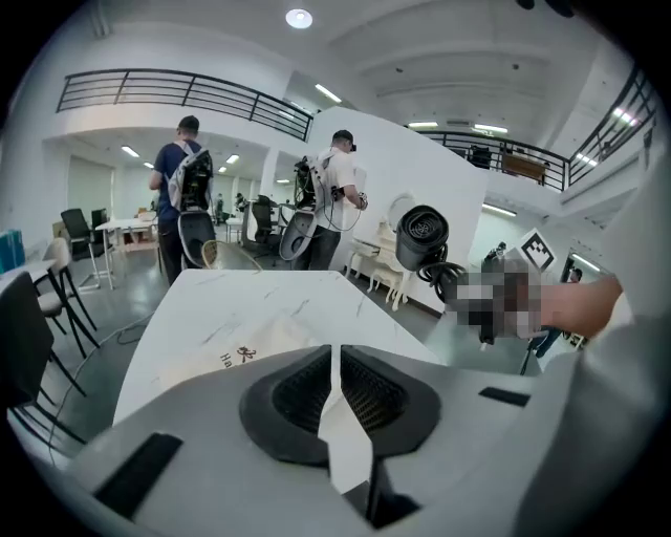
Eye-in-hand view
Q1. What is the distance between the camera and the cloth bag at (257,352) (feet)?
A1. 0.8

Q2. Depth ordering question: the spot at pixel (409,159) in front of the spot at pixel (288,140) relative to the camera? Reply YES or NO.
A2. YES

Q3. Who is nearer to the camera, the spot at pixel (371,298) or the spot at pixel (237,248)?
A3. spot at pixel (371,298)

Q4. what depth is the spot at pixel (421,314) at
(in feet)
A4. 6.9

Q5. what is distance of the spot at pixel (365,122) to the camera
(in feet)
A5. 8.0

Q6. Depth to the spot at pixel (230,136), please. (in feet)
A6. 8.0

